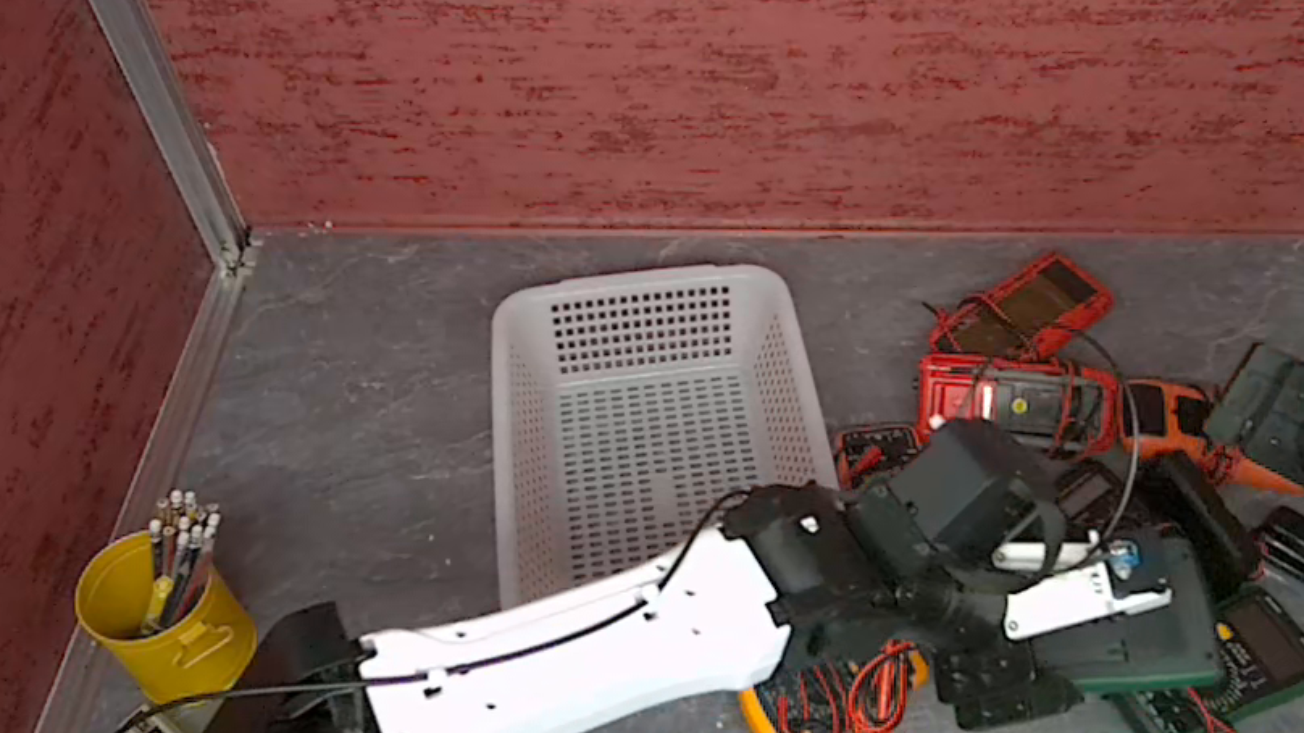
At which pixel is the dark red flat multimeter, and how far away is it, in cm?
(1030, 312), 113.2 cm
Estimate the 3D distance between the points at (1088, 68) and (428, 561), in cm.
75.4
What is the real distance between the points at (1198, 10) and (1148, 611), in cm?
64.1
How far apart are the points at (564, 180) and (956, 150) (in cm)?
40.2
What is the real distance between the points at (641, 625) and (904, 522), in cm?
15.1
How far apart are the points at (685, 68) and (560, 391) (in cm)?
32.7
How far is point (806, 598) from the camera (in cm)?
52.9
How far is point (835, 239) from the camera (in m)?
1.243
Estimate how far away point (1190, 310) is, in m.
1.172
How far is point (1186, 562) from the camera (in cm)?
71.8
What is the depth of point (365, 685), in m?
0.452
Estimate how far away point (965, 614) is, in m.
0.633
